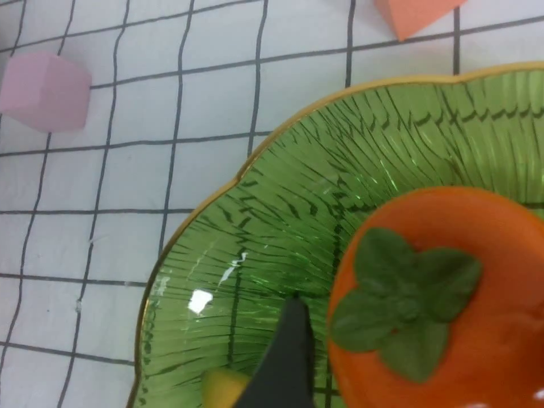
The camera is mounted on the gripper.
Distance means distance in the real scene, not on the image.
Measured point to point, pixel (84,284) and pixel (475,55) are 24 centimeters apart.
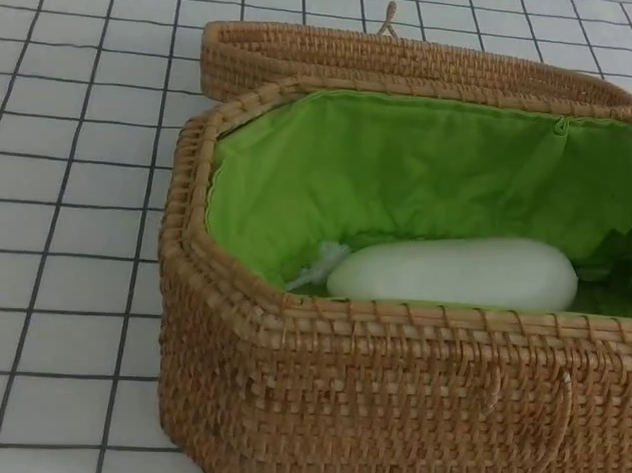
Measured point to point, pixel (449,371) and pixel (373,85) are 17 centimeters apart.
